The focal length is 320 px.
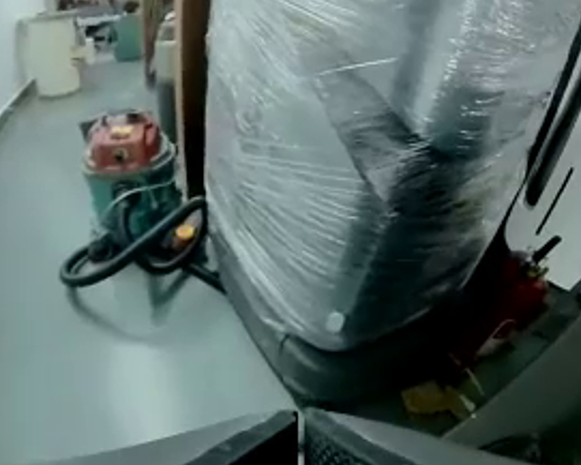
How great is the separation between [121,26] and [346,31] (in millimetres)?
3899

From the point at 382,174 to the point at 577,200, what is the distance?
0.79 metres

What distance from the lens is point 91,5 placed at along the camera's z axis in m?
4.09

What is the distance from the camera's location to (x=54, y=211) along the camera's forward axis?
1.22m

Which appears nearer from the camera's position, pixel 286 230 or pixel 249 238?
pixel 286 230

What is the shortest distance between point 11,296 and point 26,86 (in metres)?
2.55

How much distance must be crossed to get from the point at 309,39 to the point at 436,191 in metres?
0.28

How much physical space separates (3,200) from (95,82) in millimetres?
1944

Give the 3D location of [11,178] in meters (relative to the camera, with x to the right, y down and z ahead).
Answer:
(-1.454, -0.302, 1.388)

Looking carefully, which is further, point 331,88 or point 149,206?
point 149,206

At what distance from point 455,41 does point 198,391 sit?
85.4cm

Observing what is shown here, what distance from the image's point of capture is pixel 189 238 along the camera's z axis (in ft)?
3.44

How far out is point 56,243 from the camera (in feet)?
3.53

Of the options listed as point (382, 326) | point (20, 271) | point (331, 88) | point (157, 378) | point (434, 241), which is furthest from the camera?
point (20, 271)

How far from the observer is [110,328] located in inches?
33.05

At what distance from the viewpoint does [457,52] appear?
1.090ft

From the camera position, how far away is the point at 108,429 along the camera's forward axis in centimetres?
62.9

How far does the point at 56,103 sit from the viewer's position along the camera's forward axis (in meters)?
2.22

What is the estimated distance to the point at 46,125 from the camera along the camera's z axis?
190.2cm

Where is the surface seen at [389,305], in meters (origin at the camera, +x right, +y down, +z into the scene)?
(0.185, 0.135, 0.580)

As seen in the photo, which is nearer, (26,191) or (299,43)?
(299,43)

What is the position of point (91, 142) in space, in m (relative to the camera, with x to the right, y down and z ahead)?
(-0.625, -0.290, 0.916)

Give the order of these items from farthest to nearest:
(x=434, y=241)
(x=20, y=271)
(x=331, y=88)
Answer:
(x=20, y=271) → (x=434, y=241) → (x=331, y=88)
